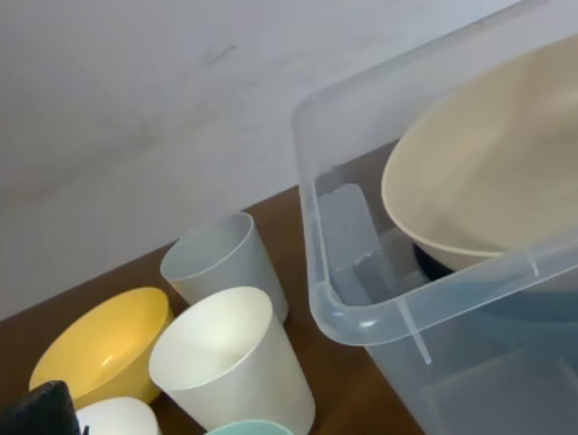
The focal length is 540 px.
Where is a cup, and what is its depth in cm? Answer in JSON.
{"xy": [218, 391], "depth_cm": 26.3}
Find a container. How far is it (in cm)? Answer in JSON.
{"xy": [494, 348], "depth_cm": 18.8}
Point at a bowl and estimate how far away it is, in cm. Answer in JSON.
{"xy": [98, 356], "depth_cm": 45.3}
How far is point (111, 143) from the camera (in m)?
0.58
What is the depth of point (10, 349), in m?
0.57
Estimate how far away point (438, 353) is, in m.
0.18
